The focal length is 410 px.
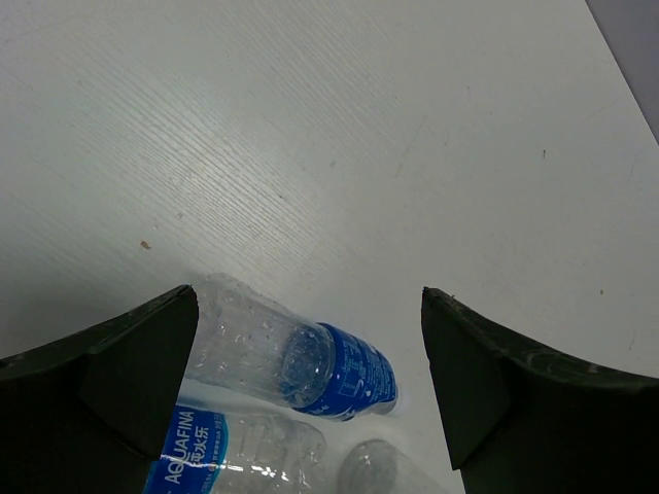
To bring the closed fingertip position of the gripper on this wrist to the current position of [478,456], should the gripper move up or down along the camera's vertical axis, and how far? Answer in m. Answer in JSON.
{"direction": "down", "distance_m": 0.032}

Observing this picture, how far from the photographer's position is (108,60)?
0.815 feet

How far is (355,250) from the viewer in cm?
33.8

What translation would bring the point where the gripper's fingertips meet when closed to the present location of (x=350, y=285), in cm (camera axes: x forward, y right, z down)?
(19.0, 2.9, 1.2)

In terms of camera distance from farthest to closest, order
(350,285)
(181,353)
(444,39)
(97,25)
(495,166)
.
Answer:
(495,166), (444,39), (350,285), (97,25), (181,353)

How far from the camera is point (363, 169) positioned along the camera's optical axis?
1.100ft

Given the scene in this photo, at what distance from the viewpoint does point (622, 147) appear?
495mm

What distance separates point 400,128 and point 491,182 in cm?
12.1

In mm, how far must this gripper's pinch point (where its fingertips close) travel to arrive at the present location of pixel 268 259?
160

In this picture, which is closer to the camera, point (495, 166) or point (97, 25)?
point (97, 25)

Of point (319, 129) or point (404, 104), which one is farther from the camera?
point (404, 104)

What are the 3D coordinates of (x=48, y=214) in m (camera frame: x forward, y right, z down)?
(0.242, -0.165, -0.022)

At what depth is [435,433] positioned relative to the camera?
0.395m

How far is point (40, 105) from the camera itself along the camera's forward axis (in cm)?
23.5

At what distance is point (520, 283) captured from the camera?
0.433 meters

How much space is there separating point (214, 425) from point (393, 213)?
217 millimetres

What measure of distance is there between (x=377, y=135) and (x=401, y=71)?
6.1 cm

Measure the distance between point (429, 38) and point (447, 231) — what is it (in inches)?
6.79

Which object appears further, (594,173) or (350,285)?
(594,173)

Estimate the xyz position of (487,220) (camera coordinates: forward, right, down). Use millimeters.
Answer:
(403, 166, -30)

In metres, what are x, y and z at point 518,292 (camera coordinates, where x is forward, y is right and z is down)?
(0.432, 0.211, 0.045)

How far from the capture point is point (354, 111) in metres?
0.327

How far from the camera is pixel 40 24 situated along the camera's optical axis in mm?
232

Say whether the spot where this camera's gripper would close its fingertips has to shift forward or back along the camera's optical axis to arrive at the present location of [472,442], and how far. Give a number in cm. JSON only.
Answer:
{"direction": "back", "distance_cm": 5.1}

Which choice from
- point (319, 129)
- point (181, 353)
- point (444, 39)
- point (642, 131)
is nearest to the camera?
point (181, 353)

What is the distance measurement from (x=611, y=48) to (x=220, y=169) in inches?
19.01

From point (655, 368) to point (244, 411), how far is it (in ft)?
1.989
